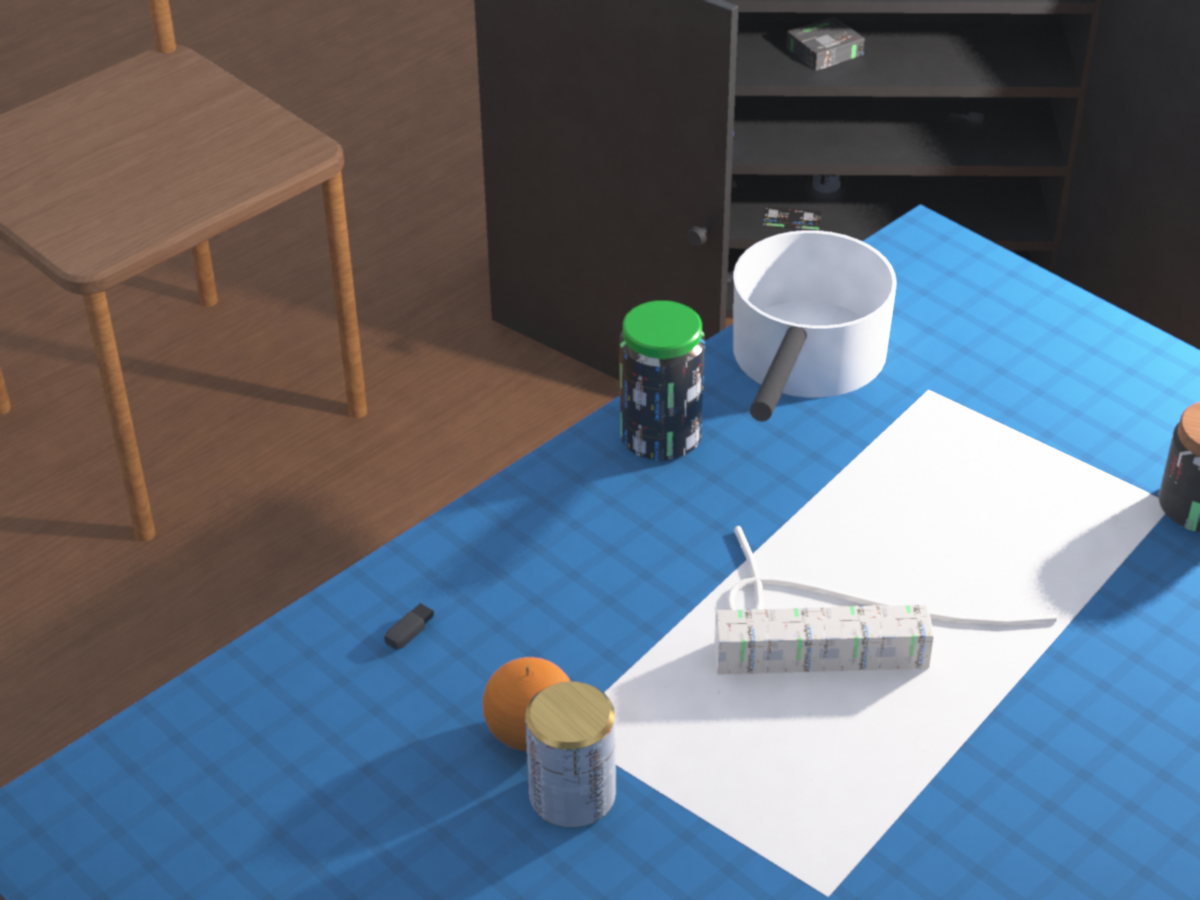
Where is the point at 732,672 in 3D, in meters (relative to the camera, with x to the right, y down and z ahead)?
(0.121, 0.203, 1.877)

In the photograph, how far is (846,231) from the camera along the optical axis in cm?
316.2

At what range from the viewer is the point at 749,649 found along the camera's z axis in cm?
185.7

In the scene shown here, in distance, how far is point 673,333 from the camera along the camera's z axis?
79.35 inches

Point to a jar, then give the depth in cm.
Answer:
(661,380), 202.1 cm

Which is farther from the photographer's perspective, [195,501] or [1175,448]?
[195,501]

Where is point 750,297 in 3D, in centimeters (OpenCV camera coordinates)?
(16.4, -16.6, 225.0)

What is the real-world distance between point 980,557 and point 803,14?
1.340 metres

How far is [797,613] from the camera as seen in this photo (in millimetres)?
1876

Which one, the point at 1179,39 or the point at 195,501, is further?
the point at 195,501

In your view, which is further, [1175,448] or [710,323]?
[710,323]

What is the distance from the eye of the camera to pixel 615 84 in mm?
2792

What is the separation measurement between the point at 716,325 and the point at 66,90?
97.5 cm

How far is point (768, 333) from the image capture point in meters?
2.135

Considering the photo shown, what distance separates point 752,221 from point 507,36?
0.529 metres

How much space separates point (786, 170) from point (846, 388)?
95.9cm

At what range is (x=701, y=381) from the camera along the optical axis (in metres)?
2.058

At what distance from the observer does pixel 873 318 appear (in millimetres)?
2125
